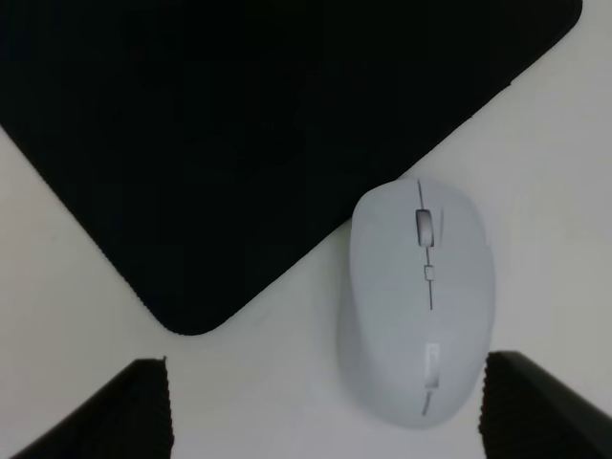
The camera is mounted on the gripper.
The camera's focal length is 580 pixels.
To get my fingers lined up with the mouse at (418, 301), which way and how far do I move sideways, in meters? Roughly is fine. Right: 0.04 meters
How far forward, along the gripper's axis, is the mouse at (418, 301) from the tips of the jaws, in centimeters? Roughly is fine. 10 centimeters
